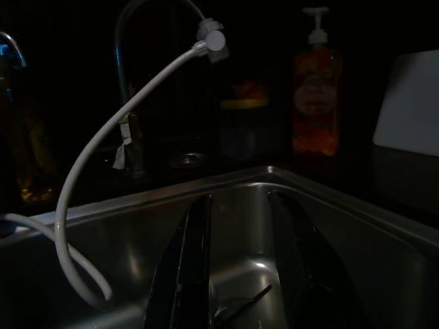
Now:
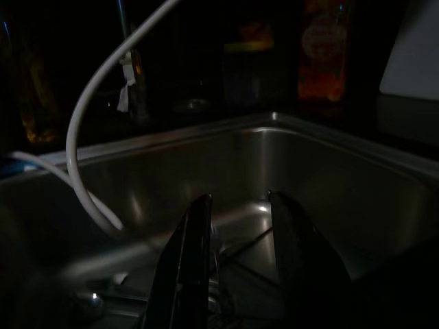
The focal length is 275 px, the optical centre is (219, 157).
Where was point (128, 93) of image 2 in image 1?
[124, 151]
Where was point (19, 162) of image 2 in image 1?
[11, 223]
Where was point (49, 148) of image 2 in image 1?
[42, 208]
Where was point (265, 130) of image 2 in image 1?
[260, 184]
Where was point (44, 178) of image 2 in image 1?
[35, 239]
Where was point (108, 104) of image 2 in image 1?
[106, 160]
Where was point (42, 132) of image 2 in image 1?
[37, 191]
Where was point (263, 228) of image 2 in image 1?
[262, 286]
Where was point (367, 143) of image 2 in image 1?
[362, 203]
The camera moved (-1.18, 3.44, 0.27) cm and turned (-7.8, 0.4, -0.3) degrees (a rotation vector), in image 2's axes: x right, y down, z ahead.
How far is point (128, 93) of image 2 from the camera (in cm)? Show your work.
In image 1: (124, 151)
Lens distortion: small
Without the rotation = (124, 151) rotated by (7.8, -0.4, 0.3) degrees = (121, 113)
Shift in y = 113 - 93 = 20 px
Pixels from centre = 113 - 157 = -44 px
Depth = (focal length · move down - pixels from centre · move ahead) / shift = (275 · 3.44 - (-44) · 0.27) / 20 = (946 - (-11.88)) / 20 = 957.88 / 20 = 47.9 cm
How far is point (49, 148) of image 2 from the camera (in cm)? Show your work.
In image 1: (42, 208)
Lens distortion: small
Without the rotation = (42, 208) rotated by (7.8, -0.4, 0.3) degrees = (42, 169)
Shift in y = 169 - 148 = 21 px
Pixels from centre = 169 - 157 = 12 px
Depth = (focal length · move down - pixels from centre · move ahead) / shift = (275 · 3.44 - 12 · 0.27) / 21 = (946 - 3.24) / 21 = 942.76 / 21 = 44.9 cm
